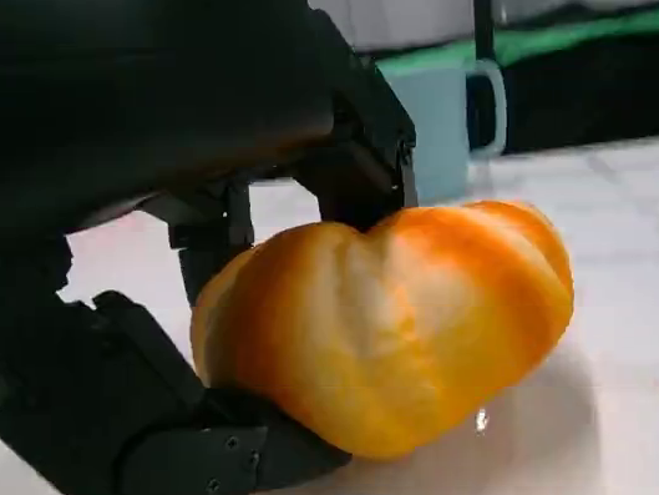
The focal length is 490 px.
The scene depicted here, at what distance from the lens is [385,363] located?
0.11m

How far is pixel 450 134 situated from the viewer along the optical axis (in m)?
0.36

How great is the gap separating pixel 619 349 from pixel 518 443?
6.4 centimetres

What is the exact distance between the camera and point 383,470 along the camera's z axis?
13.7 cm

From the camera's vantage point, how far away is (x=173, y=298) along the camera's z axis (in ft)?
0.97

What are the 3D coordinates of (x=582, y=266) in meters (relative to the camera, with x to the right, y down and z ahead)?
(0.126, 0.009, 0.241)

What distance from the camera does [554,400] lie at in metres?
0.15

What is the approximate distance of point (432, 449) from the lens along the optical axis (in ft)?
0.46

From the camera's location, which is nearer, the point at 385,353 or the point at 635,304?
the point at 385,353

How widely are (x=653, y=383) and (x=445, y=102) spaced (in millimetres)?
241

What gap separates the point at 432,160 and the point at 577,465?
264 mm

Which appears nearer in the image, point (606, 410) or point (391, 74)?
point (606, 410)

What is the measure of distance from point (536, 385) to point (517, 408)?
14 mm

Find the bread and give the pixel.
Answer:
[398, 323]

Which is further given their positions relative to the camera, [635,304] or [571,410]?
[635,304]

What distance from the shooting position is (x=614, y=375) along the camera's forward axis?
0.519ft

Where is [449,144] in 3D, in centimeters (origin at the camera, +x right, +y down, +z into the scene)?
(8.7, -7.5, 36.0)

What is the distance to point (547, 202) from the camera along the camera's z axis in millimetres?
348
